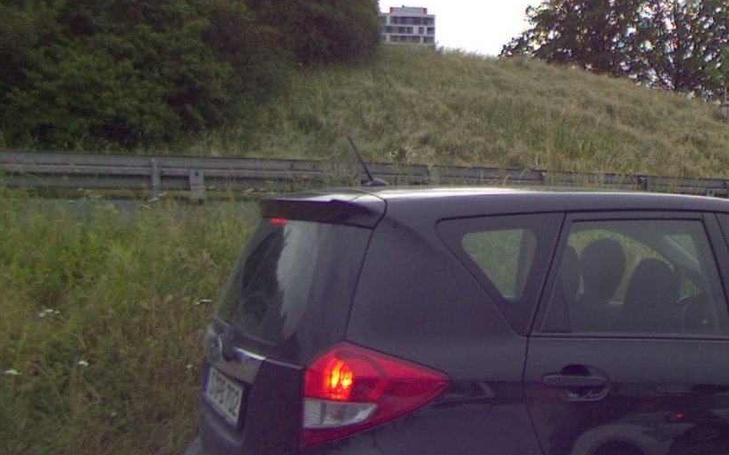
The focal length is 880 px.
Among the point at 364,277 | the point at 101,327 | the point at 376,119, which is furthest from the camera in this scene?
the point at 376,119

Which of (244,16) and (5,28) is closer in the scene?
(5,28)

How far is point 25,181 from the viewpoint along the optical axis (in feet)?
23.4

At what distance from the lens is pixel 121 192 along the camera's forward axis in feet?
26.8

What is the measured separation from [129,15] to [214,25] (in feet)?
8.49

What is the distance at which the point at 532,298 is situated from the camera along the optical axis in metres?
3.74

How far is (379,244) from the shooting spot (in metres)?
2.52

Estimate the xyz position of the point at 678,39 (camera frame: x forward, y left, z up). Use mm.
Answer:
(50508, -18760, 10822)

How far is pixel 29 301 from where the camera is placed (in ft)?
20.7

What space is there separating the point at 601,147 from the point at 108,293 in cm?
2530

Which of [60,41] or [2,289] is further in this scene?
[60,41]

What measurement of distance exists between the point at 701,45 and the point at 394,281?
5191cm

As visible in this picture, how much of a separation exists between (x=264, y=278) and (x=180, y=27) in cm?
2307

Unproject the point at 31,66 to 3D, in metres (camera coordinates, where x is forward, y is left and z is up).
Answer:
(22.12, 7.82, 3.71)

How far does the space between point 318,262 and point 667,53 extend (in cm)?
4935

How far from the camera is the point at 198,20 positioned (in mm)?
24598

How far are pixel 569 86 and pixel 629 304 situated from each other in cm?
3538

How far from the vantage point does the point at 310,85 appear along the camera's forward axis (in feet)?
98.0

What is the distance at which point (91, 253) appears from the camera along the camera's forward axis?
6.25 metres

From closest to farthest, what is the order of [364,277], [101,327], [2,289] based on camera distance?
[364,277] < [101,327] < [2,289]

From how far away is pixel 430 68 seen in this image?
3531cm

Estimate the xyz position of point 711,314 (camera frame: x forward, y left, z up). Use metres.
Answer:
(2.89, -1.19, -0.29)

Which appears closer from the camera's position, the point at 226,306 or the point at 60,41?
the point at 226,306
